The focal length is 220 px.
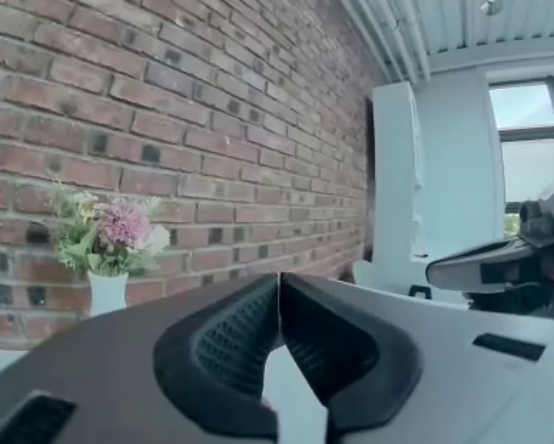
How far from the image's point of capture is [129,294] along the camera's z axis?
42.7 centimetres

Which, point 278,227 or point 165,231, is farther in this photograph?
point 278,227

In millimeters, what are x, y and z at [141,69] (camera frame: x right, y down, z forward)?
(-307, -319, 355)

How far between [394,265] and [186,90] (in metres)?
1.46

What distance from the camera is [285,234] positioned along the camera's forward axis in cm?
80.8

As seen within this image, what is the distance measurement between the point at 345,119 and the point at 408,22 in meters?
1.24

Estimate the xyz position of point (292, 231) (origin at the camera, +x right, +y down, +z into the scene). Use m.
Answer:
(0.059, 0.036, 0.836)

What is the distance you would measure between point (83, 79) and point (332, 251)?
1141 millimetres

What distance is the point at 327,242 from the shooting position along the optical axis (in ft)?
3.46

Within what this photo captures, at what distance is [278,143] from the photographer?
72.6cm

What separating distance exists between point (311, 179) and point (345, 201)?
15.04 inches

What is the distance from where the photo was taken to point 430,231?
87.41 inches

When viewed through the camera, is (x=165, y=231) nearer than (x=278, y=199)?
Yes

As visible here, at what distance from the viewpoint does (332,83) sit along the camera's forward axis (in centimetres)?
100.5

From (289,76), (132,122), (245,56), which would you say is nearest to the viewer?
(132,122)

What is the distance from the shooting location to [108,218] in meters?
0.26

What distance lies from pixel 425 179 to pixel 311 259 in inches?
82.86

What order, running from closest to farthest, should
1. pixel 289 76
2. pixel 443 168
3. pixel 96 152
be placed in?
pixel 96 152
pixel 289 76
pixel 443 168

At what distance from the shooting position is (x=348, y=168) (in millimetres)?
1202

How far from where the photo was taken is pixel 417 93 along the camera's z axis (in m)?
2.13

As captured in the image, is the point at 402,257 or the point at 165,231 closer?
the point at 165,231

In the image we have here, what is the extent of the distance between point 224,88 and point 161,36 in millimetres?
218

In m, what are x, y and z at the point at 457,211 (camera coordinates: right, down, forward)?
(2.000, -0.027, 2.034)
